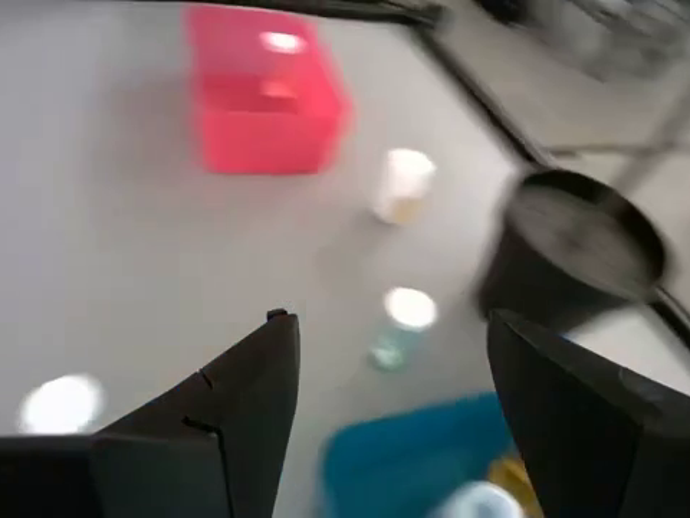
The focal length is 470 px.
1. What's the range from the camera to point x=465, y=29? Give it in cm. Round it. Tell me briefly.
In this image, the depth of point x=465, y=29 is roughly 302 cm.
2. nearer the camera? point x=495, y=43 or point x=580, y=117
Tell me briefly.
Of point x=495, y=43 and point x=580, y=117, the one in front from the camera's view is point x=580, y=117.
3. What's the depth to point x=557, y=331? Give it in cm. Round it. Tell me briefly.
The camera is separated from point x=557, y=331 by 32 cm.
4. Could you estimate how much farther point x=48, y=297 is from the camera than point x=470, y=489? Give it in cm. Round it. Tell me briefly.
The distance from the camera to point x=48, y=297 exceeds that to point x=470, y=489 by 8 cm.
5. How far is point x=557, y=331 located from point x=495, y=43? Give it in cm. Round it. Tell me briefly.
The distance separating point x=557, y=331 and point x=495, y=43 is roughly 314 cm.
